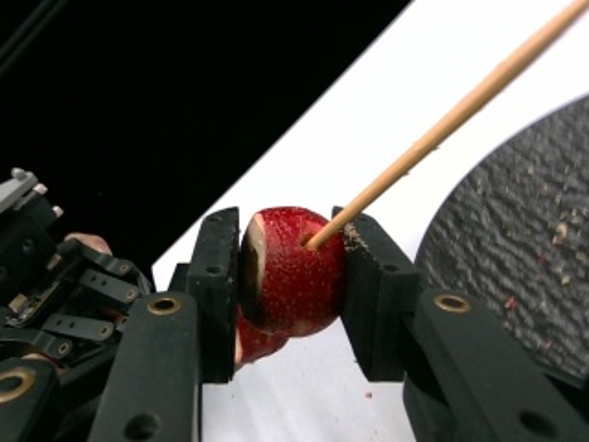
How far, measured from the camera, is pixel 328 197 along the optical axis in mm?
355

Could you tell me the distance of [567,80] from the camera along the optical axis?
26.4 centimetres

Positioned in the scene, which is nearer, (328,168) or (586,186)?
(586,186)

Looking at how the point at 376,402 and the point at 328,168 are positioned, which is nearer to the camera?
the point at 376,402

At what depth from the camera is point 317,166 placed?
0.41 meters

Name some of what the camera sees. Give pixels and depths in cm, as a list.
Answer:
- berry (289, 271): 8.8 cm

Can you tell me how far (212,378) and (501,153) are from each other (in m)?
0.21

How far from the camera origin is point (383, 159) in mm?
337

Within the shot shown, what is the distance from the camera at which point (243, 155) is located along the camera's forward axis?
1.02m

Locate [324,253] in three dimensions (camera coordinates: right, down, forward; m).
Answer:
(0.006, 0.007, 0.090)

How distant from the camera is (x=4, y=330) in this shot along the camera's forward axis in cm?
19.5

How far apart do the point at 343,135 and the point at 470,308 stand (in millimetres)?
354

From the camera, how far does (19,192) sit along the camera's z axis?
18.6cm

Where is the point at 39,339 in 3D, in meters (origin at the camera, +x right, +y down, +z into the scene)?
(-0.125, 0.058, 0.185)

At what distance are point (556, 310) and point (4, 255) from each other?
253mm

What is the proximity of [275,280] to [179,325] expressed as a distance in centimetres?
3.0

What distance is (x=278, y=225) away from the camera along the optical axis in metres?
0.09

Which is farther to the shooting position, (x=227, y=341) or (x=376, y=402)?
(x=376, y=402)
